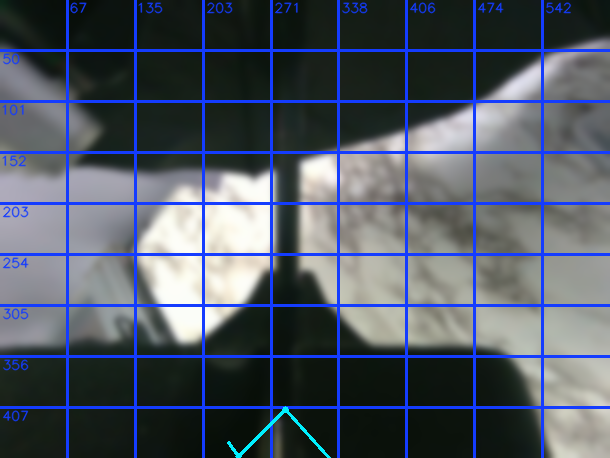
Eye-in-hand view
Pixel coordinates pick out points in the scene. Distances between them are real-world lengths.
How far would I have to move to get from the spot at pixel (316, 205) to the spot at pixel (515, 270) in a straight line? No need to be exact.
roughly 262 mm
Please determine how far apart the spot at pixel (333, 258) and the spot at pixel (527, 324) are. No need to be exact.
roughly 233 mm
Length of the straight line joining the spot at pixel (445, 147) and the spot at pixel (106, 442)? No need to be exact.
roughly 492 mm
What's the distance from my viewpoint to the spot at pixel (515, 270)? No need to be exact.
roughly 389 mm
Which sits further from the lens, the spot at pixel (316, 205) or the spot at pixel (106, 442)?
the spot at pixel (316, 205)
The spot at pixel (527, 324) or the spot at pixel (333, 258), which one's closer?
the spot at pixel (527, 324)
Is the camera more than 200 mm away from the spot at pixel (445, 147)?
yes
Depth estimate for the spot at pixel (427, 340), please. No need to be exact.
roughly 410 mm
